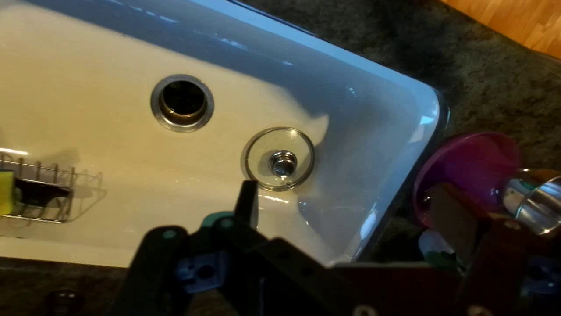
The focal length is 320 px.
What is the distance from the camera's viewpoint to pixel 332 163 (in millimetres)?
694

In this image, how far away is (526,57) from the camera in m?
0.445

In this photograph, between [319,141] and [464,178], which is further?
[319,141]

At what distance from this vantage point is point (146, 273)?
0.089 m

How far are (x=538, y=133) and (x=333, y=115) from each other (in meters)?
0.344

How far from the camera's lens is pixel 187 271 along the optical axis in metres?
0.110

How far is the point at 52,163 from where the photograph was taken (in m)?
0.591

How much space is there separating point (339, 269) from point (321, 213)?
618mm

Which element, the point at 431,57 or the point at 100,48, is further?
the point at 100,48

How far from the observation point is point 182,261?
104mm

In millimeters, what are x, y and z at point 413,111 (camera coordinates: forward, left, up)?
(510, -208, 76)

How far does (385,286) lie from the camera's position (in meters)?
0.087

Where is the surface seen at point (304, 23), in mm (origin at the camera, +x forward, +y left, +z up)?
(357, -25, 150)

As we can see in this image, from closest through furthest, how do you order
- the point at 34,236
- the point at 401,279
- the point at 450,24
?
the point at 401,279 < the point at 450,24 < the point at 34,236

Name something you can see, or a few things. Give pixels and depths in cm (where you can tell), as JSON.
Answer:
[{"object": "glass lid", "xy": [281, 173]}, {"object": "bowl", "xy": [476, 166], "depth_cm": 46.9}]

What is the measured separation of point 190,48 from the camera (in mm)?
547

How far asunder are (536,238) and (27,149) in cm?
70.9

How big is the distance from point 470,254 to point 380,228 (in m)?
0.459
